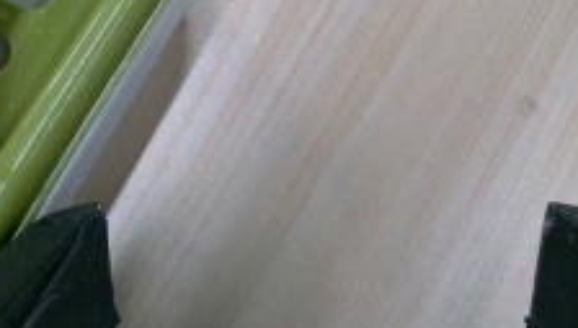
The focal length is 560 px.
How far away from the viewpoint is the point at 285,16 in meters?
0.146

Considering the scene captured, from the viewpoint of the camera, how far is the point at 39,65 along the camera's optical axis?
0.384 ft

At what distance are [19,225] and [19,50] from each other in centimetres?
4.9

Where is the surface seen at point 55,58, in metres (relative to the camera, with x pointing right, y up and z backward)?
(-0.049, 0.022, -0.118)

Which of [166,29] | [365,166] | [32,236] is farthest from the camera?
[365,166]

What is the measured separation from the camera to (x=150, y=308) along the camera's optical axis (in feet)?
0.400

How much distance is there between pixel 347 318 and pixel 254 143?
0.048 m

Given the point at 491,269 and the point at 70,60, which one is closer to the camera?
the point at 70,60

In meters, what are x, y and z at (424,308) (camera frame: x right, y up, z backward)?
(0.033, -0.036, -0.138)

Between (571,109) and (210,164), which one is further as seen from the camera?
(571,109)

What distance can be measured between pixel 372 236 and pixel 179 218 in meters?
0.048

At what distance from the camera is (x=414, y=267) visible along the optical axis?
0.140m

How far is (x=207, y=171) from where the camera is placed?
0.433 ft

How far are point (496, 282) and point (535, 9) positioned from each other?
0.262 ft

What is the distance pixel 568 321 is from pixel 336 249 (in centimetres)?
5.8

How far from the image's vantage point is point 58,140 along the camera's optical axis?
3.67 inches

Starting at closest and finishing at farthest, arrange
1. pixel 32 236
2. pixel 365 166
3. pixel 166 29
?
pixel 32 236 → pixel 166 29 → pixel 365 166

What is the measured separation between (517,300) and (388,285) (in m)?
0.036

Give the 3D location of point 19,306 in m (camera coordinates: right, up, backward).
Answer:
(-0.032, -0.017, -0.064)

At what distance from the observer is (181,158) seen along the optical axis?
131mm

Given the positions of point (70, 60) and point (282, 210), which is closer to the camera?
point (70, 60)

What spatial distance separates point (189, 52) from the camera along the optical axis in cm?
13.7

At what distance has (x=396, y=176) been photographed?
0.144 meters
